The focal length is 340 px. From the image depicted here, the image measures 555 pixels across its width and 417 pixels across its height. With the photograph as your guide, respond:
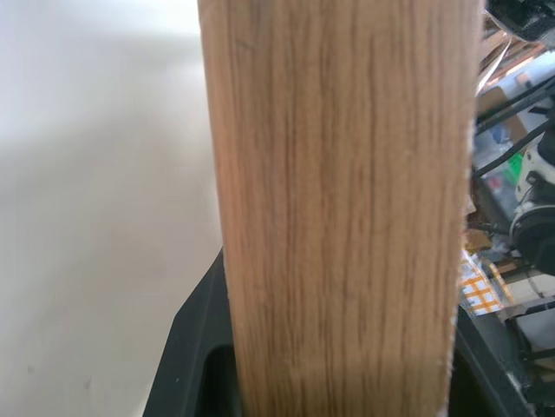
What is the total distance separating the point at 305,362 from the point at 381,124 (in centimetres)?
4.2

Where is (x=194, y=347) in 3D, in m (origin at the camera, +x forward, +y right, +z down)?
(0.062, -0.015, 0.025)

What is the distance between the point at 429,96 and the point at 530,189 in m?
0.285

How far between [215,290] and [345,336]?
0.095 feet

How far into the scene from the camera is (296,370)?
5.8cm

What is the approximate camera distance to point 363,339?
0.057 meters

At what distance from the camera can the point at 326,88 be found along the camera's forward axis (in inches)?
2.19

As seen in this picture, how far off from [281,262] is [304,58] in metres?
0.033

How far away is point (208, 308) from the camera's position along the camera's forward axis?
0.225 feet

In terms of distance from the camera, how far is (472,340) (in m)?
0.065

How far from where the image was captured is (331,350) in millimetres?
58

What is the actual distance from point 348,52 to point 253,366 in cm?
5.4

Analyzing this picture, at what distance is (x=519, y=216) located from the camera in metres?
0.256

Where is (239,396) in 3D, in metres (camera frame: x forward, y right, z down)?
(0.062, -0.007, 0.034)

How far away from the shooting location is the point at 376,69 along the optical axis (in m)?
0.054

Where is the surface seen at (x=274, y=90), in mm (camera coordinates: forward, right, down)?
(55, -1, -19)

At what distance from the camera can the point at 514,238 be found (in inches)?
10.79
